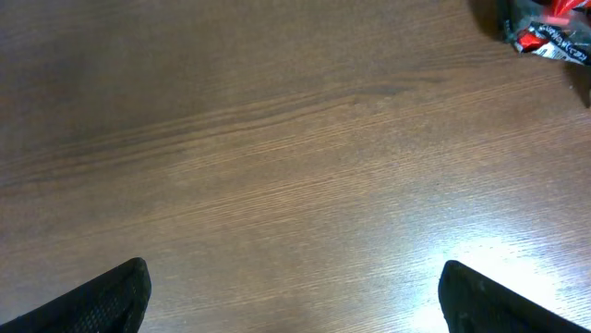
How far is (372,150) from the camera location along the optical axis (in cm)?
32.1

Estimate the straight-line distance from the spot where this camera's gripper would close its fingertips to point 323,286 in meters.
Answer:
0.238

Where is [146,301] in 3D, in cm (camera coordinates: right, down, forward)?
(-4.7, 4.3, 9.5)

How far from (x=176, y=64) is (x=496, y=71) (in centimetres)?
35.4

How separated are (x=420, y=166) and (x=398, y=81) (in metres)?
0.094

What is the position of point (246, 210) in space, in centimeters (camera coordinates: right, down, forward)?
(-5.0, 4.8, 32.2)

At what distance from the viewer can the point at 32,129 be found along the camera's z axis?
0.345 meters

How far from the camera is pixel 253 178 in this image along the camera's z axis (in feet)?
1.066

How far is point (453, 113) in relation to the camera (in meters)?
0.320

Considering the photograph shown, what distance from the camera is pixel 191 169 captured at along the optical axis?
12.96 inches

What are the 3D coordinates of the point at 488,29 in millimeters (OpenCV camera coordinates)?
(214, -149, 326)

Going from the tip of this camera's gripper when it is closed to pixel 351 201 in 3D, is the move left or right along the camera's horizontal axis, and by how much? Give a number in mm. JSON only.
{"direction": "right", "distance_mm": 62}

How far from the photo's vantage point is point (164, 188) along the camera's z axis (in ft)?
1.080

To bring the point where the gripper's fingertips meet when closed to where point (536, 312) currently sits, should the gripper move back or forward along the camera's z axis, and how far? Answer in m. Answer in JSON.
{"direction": "back", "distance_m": 0.033}

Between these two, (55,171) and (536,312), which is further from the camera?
(55,171)

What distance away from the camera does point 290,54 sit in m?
0.334

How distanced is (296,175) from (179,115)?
148 millimetres

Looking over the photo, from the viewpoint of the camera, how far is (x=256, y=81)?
33.4 centimetres

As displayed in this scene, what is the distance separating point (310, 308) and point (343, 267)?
5.5 cm

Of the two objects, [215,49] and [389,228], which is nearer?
[389,228]

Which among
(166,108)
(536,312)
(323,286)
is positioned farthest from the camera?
(166,108)

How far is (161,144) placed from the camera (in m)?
0.334

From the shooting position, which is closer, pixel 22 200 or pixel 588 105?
pixel 588 105

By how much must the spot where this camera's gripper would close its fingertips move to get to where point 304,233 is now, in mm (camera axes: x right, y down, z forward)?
(12, 37, 223)

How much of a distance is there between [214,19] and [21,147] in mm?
268

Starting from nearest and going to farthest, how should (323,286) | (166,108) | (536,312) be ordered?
(536,312) → (323,286) → (166,108)

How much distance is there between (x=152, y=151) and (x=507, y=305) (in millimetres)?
340
